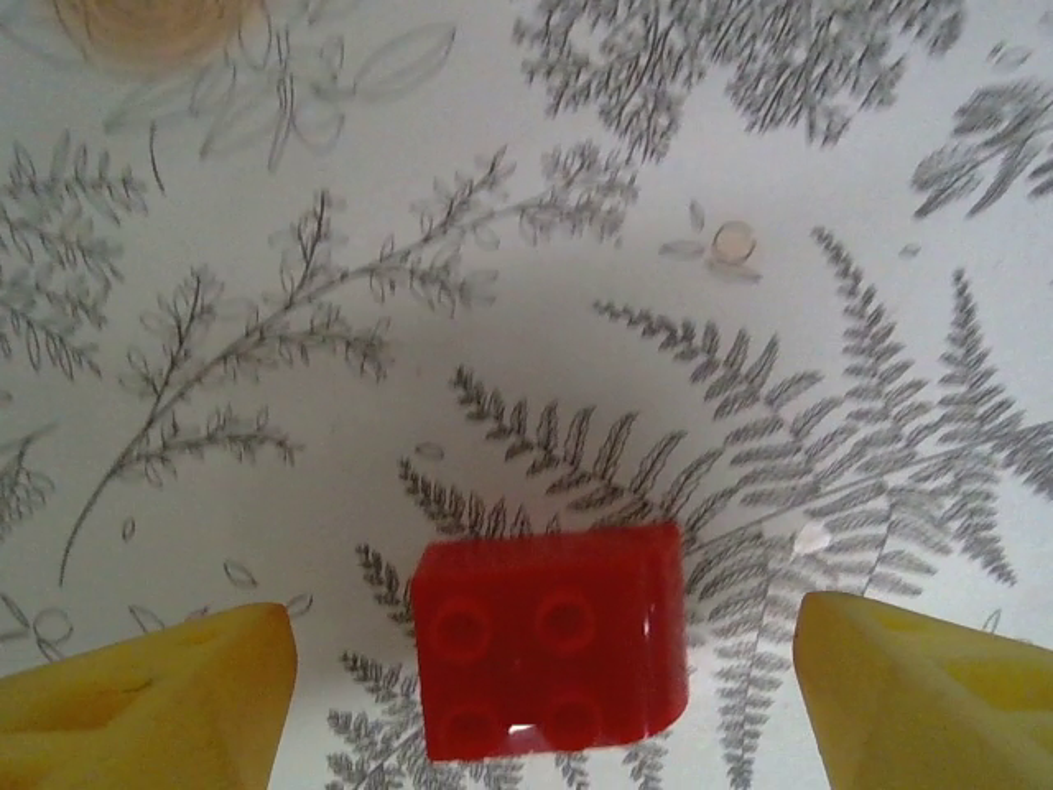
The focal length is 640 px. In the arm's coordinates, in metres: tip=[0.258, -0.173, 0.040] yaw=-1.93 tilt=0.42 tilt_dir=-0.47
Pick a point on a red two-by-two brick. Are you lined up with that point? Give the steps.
Red two-by-two brick: at (550, 637)
Going straight down, the gripper lands at: (542, 617)
Error right in the picture ≈ 0.001 m
Error up in the picture ≈ -0.003 m
Picture right, in the arm's axes = (cos(yaw), sin(yaw)) = (cos(-1.93), sin(-1.93)) = (-0.352, -0.936)
Picture up, in the arm's axes = (-sin(yaw), cos(yaw)) = (0.936, -0.352)
Move = error right × picture right + error up × picture up = 0.001 × (-0.352, -0.936) + (-0.003) × (0.936, -0.352) = (-0.003, 0.000) m
New position = tip + move = (0.258, -0.173) + (-0.003, 0.000) = (0.255, -0.173) m
Length of the move = √((-0.003)² + 0.000²) = 0.003 m
Lined up (within 0.02 m)? 0.003 < 0.02, so yes
